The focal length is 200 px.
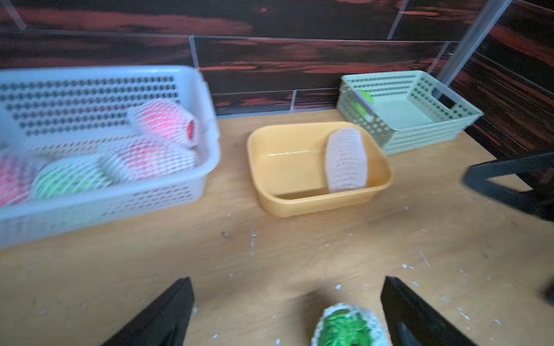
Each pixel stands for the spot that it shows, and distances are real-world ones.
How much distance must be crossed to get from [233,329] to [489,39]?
85.3 centimetres

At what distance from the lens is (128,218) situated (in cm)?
30.1

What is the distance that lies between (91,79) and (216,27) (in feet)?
0.74

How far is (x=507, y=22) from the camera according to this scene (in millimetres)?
483

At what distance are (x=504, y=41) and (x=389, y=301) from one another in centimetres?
76.5

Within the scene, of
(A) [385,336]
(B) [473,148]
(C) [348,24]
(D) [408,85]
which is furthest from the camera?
(D) [408,85]

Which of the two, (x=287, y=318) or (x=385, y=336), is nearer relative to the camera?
(x=385, y=336)

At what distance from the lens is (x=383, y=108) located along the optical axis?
569mm

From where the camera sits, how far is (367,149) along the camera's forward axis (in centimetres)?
38.7

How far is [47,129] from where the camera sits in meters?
0.36

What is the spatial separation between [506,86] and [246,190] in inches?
27.87

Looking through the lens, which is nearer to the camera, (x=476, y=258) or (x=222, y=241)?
(x=222, y=241)

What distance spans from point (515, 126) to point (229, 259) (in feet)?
2.46

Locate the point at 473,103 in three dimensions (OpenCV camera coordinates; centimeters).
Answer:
(58.0, -19.2, 56.8)

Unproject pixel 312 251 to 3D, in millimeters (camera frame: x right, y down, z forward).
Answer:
(55, 113, 302)

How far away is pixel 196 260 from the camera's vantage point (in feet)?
0.91

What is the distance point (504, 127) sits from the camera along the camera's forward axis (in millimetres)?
511

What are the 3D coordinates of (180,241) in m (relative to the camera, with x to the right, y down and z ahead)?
(-0.138, 0.093, 0.291)

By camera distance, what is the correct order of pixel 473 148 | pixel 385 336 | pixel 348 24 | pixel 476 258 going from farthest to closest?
1. pixel 473 148
2. pixel 348 24
3. pixel 476 258
4. pixel 385 336

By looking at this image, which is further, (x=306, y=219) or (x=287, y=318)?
(x=306, y=219)

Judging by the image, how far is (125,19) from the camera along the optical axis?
323 mm

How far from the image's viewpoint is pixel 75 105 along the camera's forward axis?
354 mm

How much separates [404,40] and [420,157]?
278 mm
